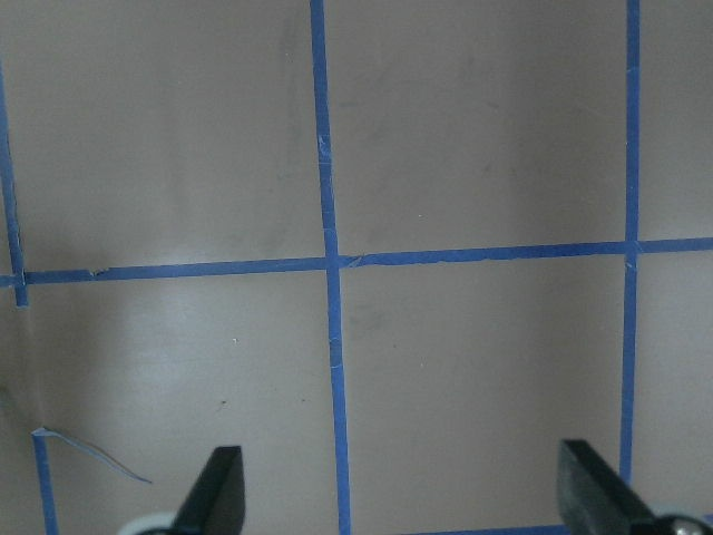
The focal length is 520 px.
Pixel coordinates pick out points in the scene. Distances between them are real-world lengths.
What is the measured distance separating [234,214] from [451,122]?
7.18 inches

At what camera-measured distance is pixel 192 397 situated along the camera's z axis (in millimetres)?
423

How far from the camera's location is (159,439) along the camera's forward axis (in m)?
0.427

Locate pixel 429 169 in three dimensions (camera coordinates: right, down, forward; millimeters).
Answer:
(55, -76, 402)

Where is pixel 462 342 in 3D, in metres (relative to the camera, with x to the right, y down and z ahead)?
(0.085, 0.061, 0.421)

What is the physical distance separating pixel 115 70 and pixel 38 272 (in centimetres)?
16.8

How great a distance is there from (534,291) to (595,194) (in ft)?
0.294

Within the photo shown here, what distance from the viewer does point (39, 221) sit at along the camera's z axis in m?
0.401

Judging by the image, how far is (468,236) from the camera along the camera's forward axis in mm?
410

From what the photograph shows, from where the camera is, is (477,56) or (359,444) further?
(359,444)

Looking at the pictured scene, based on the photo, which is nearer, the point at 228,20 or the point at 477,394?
the point at 228,20

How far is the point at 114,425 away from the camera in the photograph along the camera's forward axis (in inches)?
16.72

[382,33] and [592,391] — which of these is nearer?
[382,33]

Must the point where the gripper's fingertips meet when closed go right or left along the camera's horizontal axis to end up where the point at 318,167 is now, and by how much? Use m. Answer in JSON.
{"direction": "left", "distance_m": 0.043}

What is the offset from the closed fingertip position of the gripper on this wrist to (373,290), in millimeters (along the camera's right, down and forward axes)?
(0, -39, 254)

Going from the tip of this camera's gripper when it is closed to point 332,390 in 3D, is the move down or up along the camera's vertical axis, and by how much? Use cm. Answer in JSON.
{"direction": "down", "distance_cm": 4.3}

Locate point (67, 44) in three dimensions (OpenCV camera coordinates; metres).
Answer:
(-0.217, -0.167, 0.384)

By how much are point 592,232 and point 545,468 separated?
20.2 centimetres

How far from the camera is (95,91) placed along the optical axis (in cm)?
38.9

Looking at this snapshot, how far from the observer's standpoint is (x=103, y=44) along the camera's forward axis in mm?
385

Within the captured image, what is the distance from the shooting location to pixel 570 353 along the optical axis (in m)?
0.425

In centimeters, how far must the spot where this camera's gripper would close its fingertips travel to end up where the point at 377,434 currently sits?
28.2

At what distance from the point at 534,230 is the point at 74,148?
362mm

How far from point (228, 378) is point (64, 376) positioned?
133mm

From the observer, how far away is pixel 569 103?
1.305 ft
